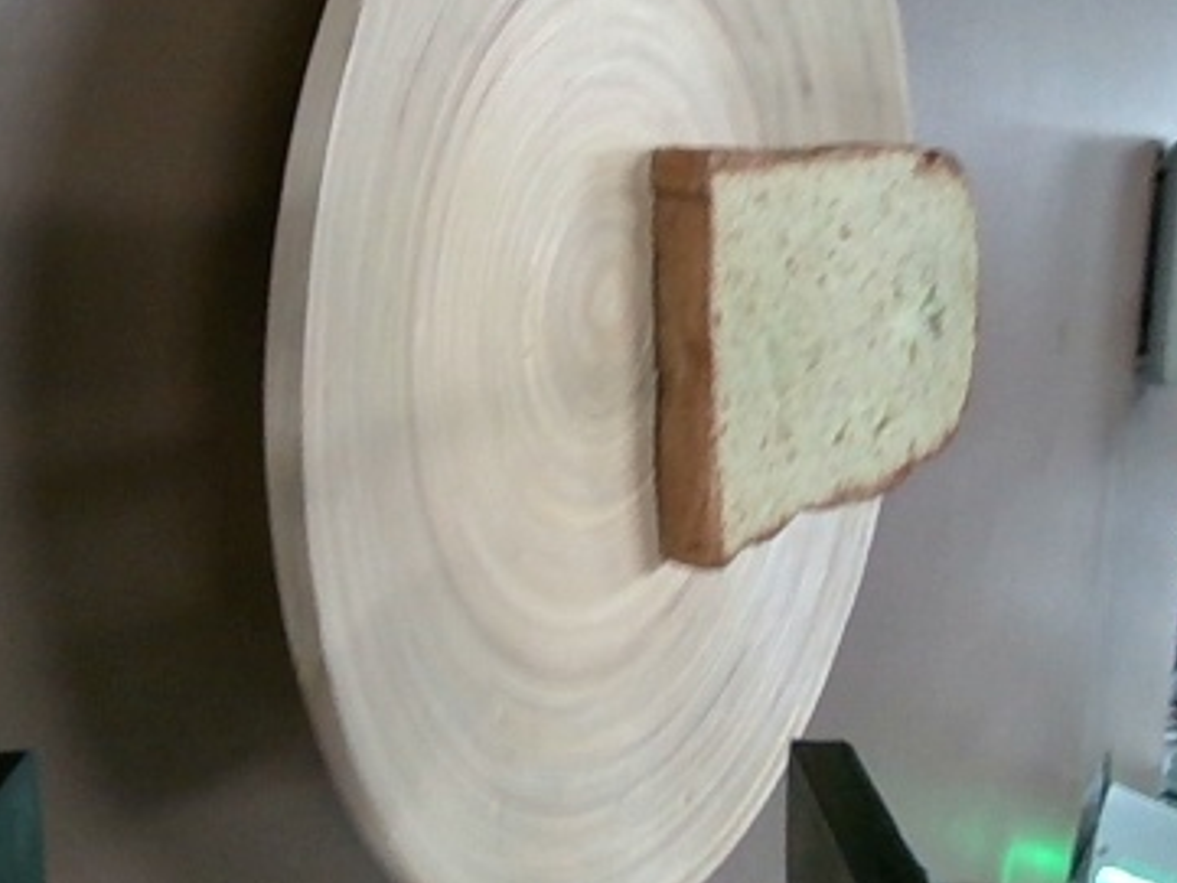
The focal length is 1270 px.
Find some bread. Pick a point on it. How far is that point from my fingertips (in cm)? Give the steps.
Where the fingertips would meet: at (420, 771), depth ~ 16.4 cm
Bread: at (810, 265), depth ~ 36.7 cm
Forward = object depth - fingertip depth = 36.7 - 16.4 = 20.3 cm
Right of the fingertips ~ 10.1 cm
Down from the fingertips ~ -7.1 cm
Straight-line distance = sqrt(forward**2 + right**2 + down**2) = sqrt(20.3**2 + 10.1**2 + (-7.1)**2) = 23.8 cm
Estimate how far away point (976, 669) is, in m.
0.758
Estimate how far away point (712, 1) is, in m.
0.354
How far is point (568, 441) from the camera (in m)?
0.322
